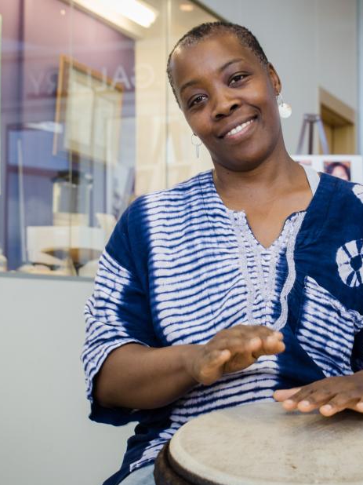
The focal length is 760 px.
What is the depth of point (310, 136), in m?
4.234
